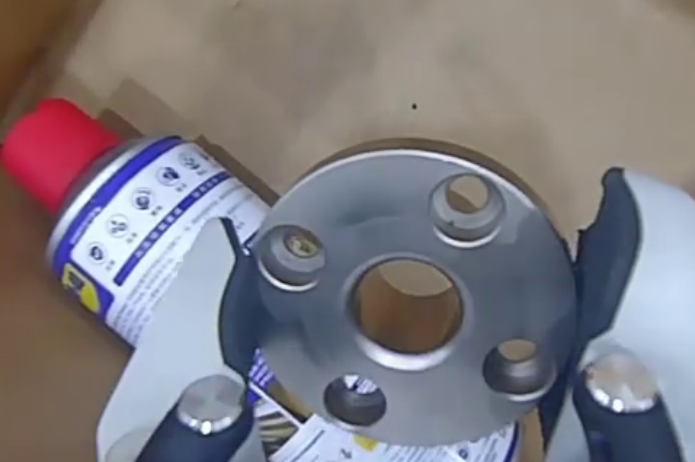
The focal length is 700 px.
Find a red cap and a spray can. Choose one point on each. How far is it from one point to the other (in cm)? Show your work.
Red cap: pixel (57, 140), depth ≈ 22.1 cm
Spray can: pixel (128, 204), depth ≈ 20.5 cm
Difference in the image plane ≈ 3.6 cm
Depth difference = 22.1 - 20.5 = 1.6 cm
Straight-line distance = √(difference in the image plane² + depth difference²) = √(3.6² + 1.6²) = 3.9 cm
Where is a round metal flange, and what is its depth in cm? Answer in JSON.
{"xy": [368, 214], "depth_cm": 11.6}
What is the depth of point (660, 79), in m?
0.229
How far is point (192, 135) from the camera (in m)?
0.260
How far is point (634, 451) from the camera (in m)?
0.071
